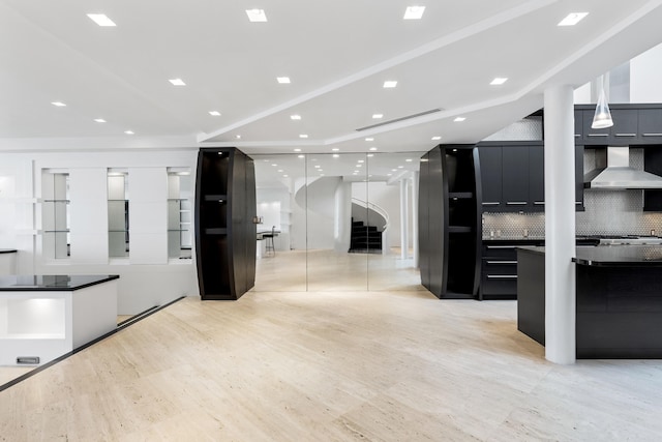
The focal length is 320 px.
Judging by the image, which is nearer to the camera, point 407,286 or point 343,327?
point 343,327

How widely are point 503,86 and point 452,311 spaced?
125 inches

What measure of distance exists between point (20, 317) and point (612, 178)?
344 inches

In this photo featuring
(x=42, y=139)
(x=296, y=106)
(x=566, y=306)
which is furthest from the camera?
(x=42, y=139)

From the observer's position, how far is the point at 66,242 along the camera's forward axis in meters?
6.50

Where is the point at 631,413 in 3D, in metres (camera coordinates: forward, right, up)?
(2.29, 2.12, -1.36)

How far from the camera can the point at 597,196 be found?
6.08 meters

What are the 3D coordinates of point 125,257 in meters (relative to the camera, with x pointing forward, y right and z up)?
(6.39, -4.04, -0.71)

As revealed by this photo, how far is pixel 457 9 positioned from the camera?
2.14 meters

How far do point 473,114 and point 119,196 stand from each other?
6429mm

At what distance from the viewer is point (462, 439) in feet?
6.63

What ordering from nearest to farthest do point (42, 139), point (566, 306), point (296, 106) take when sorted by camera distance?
point (566, 306), point (296, 106), point (42, 139)

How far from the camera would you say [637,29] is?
2213mm

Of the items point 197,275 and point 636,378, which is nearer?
point 636,378

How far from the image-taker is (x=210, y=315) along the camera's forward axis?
4.79 m

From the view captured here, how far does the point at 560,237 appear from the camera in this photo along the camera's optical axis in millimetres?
3133

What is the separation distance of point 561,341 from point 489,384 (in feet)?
3.22

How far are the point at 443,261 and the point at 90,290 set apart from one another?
499 cm

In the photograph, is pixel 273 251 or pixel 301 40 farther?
pixel 273 251

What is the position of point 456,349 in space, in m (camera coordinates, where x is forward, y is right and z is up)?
(3.45, 1.34, -1.37)

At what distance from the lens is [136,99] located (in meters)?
3.99

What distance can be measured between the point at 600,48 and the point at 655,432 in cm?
269

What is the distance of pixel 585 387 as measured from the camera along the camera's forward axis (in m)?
2.65
